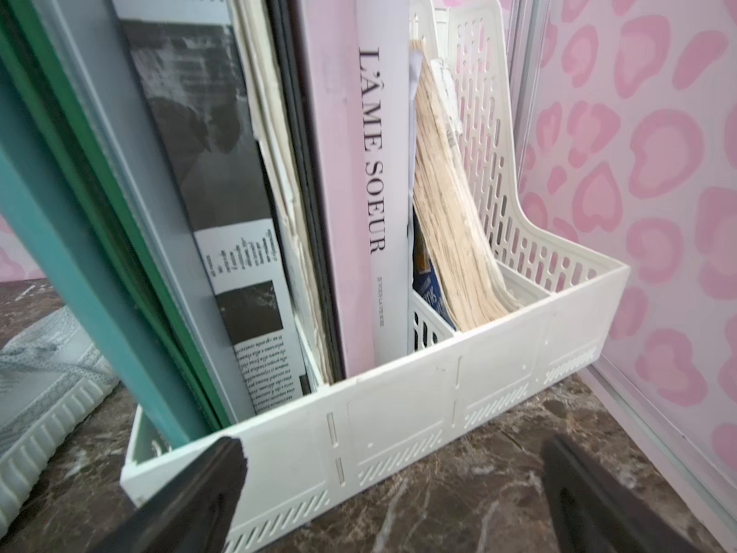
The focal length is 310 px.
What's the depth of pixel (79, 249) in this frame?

10.3 cm

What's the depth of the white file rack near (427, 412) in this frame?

19.2 cm

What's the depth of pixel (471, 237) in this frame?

20.6 cm

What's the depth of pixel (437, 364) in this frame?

17.7 cm

